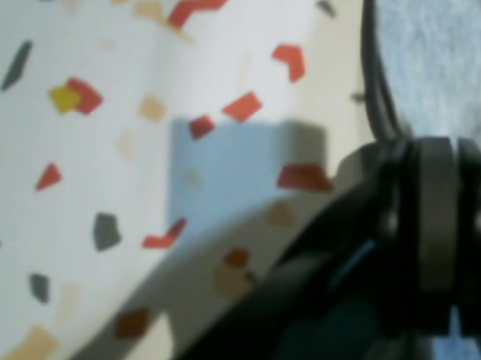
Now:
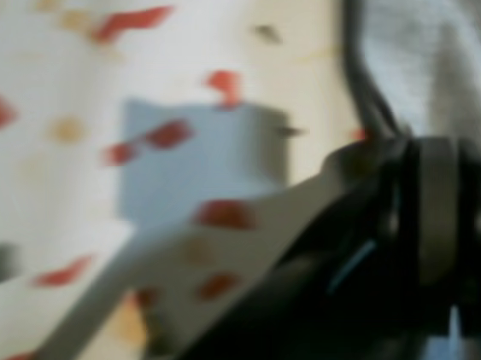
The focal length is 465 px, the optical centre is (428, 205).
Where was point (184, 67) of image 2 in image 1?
[249, 43]
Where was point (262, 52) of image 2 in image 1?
[320, 24]
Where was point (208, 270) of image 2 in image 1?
[286, 230]
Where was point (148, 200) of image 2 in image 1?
[226, 168]
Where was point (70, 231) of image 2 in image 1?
[158, 201]
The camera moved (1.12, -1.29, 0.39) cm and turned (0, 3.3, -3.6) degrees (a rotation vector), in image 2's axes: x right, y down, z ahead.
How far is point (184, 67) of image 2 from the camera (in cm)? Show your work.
Same point in image 1: (249, 43)
Lens distortion: small
Corrected for the turn = (249, 43) rotated by (0, -3.3, 3.6) degrees = (228, 27)
Parallax in x = 228 - 184 = 44 px
Pixels from centre = 228 - 428 = -200 px
Depth = (focal length · move right - pixels from centre · move ahead) / parallax = (465 · 1.12 - (-200) · 0.39) / 44 = (520.8 - (-78)) / 44 = 598.8 / 44 = 13.6 cm
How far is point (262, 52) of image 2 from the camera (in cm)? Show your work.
Same point in image 1: (320, 24)
Lens distortion: small
Corrected for the turn = (320, 24) rotated by (0, -3.3, 3.6) degrees = (303, 14)
Parallax in x = 303 - 262 = 41 px
Pixels from centre = 303 - 428 = -125 px
Depth = (focal length · move right - pixels from centre · move ahead) / parallax = (465 · 1.12 - (-125) · 0.39) / 41 = (520.8 - (-48.75)) / 41 = 569.55 / 41 = 13.9 cm
